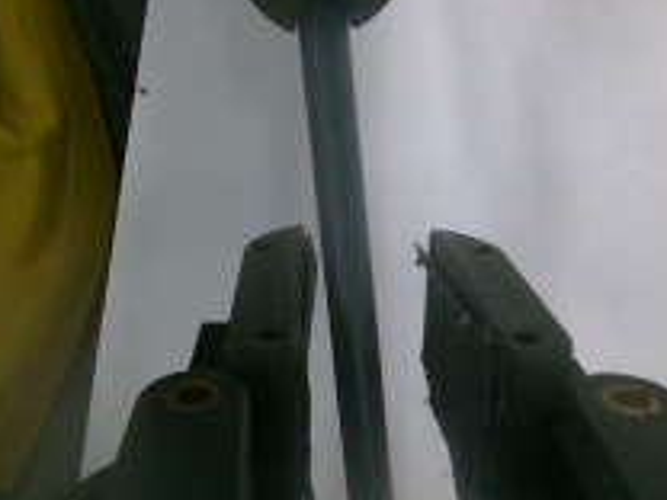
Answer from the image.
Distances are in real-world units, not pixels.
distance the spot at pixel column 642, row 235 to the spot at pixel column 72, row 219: 19 cm
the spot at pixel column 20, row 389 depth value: 24 cm
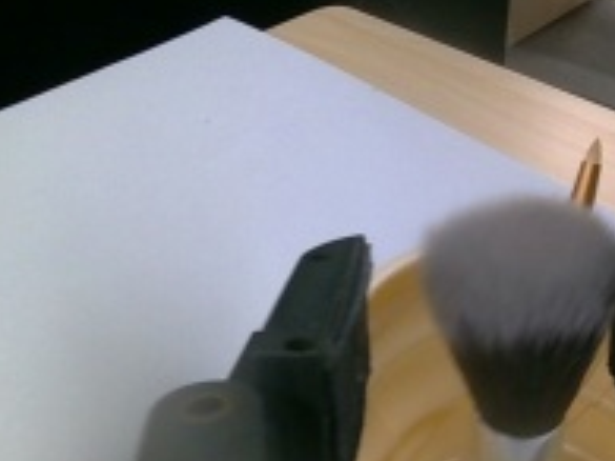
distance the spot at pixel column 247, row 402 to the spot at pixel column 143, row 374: 23 cm
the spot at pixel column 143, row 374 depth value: 29 cm
